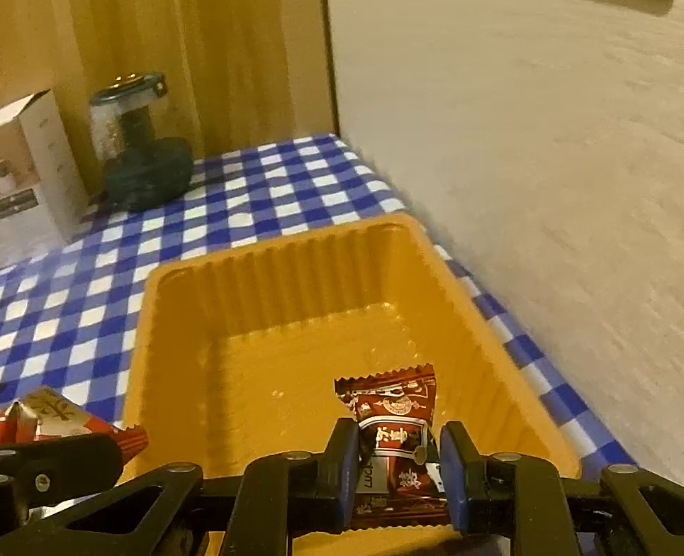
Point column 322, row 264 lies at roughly 16 in from the camera.
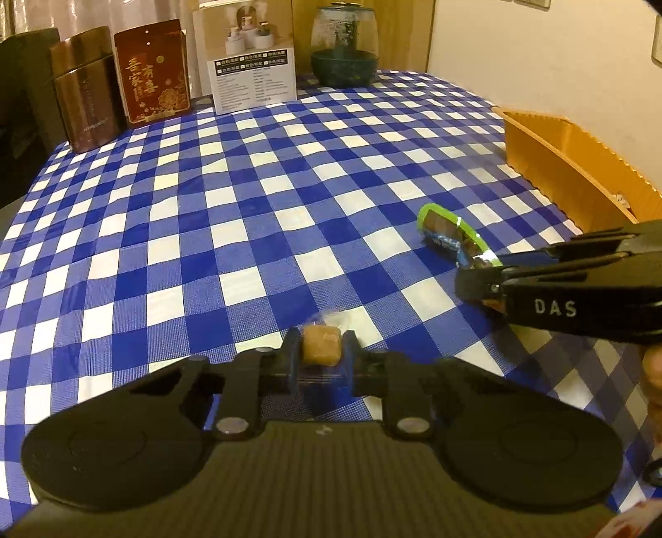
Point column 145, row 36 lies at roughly 12 in from the camera.
